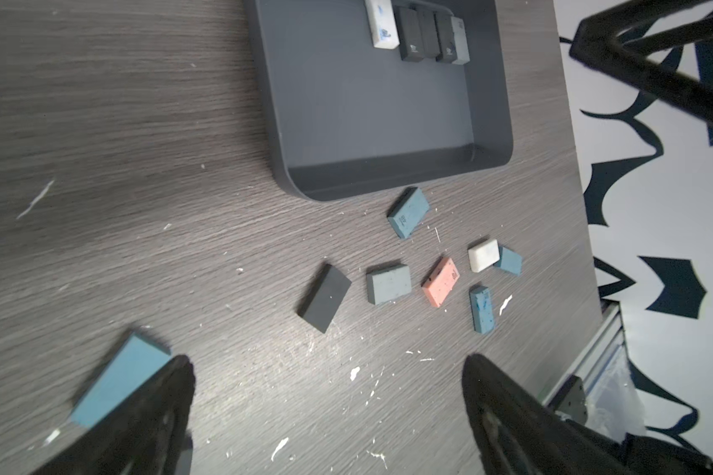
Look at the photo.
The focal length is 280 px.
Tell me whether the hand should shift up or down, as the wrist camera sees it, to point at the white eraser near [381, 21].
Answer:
up
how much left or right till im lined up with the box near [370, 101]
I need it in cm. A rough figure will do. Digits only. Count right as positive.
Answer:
+4
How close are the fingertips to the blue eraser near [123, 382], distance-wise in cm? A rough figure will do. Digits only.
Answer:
13
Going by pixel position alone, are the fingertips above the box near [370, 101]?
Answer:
no
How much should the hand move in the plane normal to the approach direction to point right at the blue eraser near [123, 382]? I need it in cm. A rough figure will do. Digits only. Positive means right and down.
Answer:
-11, +6
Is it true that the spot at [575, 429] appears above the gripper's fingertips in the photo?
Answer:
no
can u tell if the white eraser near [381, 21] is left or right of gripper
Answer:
right
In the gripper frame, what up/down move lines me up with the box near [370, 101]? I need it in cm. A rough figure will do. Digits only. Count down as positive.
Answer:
-6
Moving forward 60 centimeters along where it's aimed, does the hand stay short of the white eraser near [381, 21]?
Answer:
no
